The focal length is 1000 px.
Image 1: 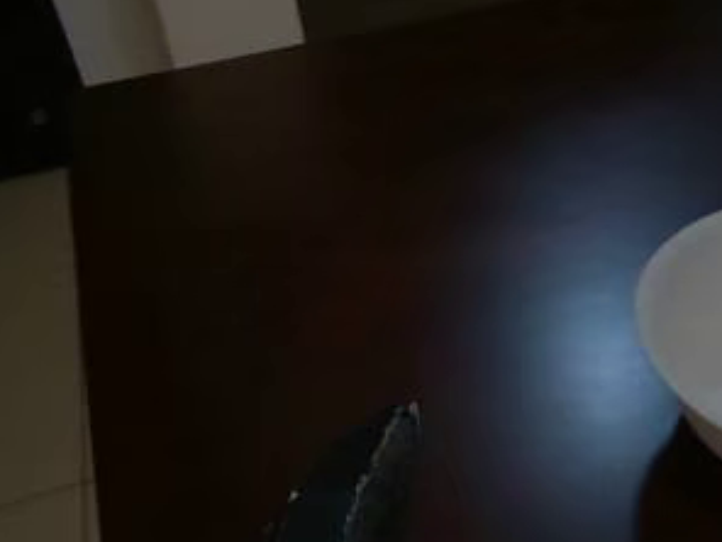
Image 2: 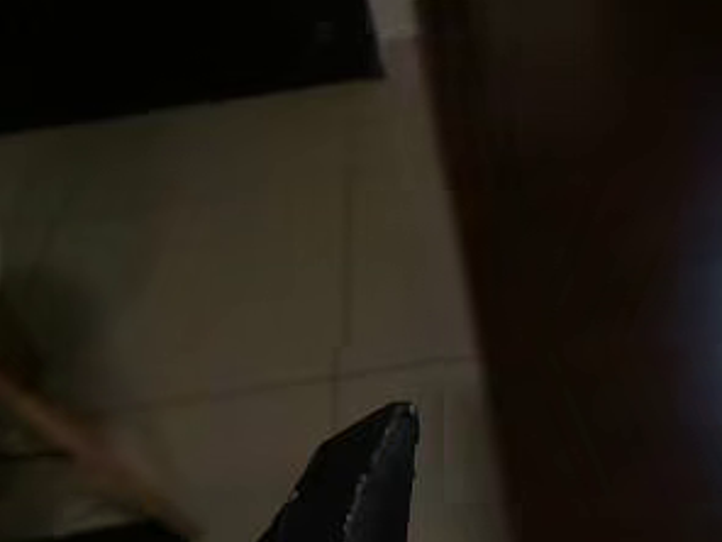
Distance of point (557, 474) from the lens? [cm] 30.4 centimeters
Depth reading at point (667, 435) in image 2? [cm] 30.6 centimeters
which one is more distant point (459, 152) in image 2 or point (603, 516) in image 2 Point (459, 152) in image 2
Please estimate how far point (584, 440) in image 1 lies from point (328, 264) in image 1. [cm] 15.3 centimeters
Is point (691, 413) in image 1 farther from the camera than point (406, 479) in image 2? Yes
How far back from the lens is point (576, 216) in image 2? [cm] 42.1 centimeters
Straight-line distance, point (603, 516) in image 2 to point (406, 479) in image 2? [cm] 20.3 centimeters
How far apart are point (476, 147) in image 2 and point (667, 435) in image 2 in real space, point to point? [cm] 21.8 centimeters
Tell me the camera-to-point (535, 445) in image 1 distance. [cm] 32.2 centimeters
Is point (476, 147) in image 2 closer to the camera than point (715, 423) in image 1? No
